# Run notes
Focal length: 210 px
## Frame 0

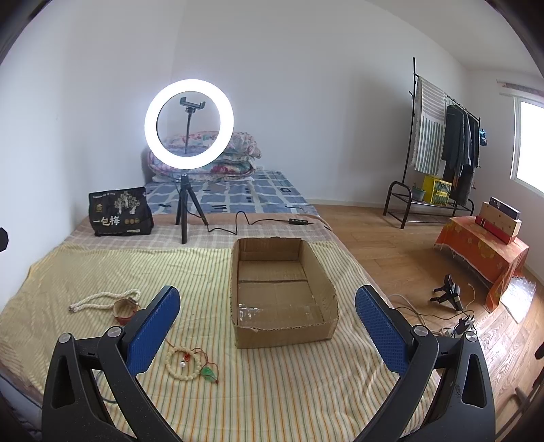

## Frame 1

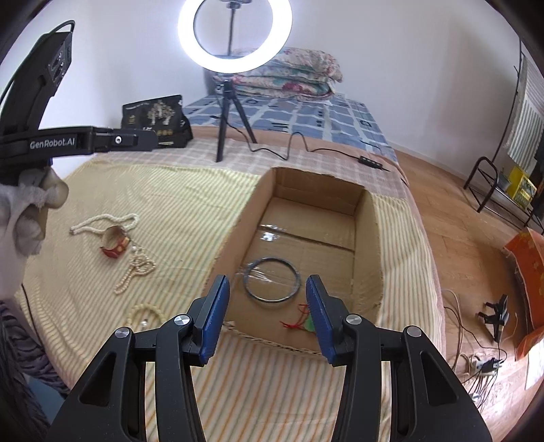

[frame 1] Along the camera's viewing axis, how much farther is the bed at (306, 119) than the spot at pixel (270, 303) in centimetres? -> Roughly 54 centimeters.
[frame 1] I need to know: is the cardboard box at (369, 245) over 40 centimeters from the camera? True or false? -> False
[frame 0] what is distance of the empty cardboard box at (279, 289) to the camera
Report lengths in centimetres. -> The empty cardboard box at (279, 289) sits about 42 centimeters away.
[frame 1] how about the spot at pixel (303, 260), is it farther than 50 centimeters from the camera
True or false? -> False
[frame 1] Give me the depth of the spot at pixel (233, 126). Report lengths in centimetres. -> Maybe 65 centimeters.
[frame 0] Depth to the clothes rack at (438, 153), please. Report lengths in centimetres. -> It's 149 centimeters away.
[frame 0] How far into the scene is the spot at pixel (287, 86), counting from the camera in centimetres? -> Looks like 152 centimeters.
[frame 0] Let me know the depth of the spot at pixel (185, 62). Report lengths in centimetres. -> The camera is 130 centimeters from the spot at pixel (185, 62).
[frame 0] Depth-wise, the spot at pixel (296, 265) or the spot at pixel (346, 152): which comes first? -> The spot at pixel (296, 265), by the look of it.
